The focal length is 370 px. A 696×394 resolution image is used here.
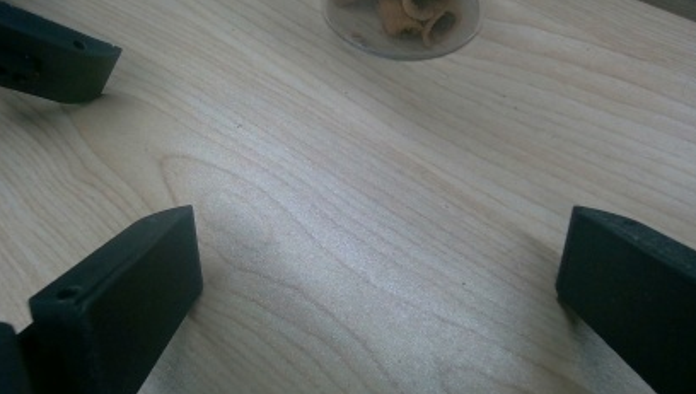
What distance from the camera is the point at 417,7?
0.09m

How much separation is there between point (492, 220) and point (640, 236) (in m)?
0.03

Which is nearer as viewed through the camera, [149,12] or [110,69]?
[110,69]

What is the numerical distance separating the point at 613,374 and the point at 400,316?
1.48 inches

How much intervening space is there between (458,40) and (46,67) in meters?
0.10

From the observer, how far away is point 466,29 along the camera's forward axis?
10.0 cm

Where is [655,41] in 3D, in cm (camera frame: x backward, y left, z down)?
(-10.3, -8.6, -4.3)

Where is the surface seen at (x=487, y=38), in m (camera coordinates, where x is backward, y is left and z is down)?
(-0.104, -0.039, -0.045)

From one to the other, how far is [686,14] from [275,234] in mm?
132

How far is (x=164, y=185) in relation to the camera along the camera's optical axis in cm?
8.3

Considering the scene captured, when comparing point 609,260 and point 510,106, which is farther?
point 510,106

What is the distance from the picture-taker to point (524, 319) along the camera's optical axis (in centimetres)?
6.9

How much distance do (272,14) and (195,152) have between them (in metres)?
0.05

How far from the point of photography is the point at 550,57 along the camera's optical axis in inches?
3.95

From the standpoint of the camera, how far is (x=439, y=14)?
9.3 cm

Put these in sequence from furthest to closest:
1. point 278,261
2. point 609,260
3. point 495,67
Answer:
point 495,67 > point 278,261 > point 609,260

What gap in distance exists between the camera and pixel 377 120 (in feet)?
0.30

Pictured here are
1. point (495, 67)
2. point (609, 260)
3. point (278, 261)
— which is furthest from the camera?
point (495, 67)

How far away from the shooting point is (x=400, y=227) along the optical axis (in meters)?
0.08

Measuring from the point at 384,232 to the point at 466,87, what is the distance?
4.6 centimetres

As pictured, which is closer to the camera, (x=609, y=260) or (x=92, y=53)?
(x=609, y=260)

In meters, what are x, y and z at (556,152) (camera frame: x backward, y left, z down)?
(-0.086, -0.049, -0.010)

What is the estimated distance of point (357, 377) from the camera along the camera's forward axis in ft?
0.21
